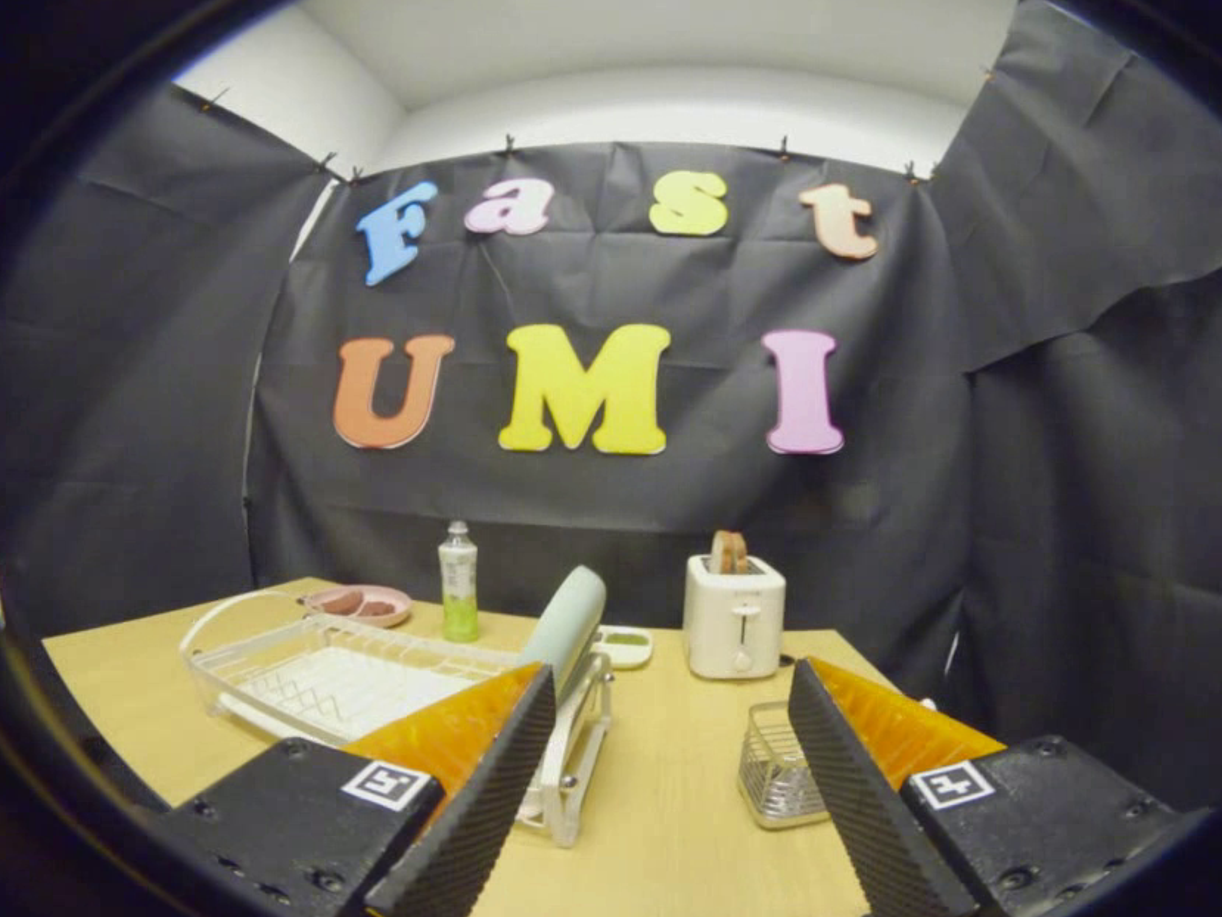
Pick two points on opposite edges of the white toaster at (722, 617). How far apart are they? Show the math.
Actual size ≈ 13.2 cm
Opposite edges: (683, 616), (781, 619)
Size in pixels = √((781 - 683)² + (619 - 616)²) = 98 px
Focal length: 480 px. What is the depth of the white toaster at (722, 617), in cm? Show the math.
Depth = focal length · actual size / size in pixels = 480 · 13.2 / 98 = 64.7 cm
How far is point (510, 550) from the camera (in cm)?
90.8
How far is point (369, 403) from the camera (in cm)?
89.2
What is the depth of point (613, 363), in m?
0.925
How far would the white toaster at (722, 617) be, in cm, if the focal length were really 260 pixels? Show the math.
Depth = focal length · actual size / size in pixels = 260 · 13.2 / 98 = 35.0 cm
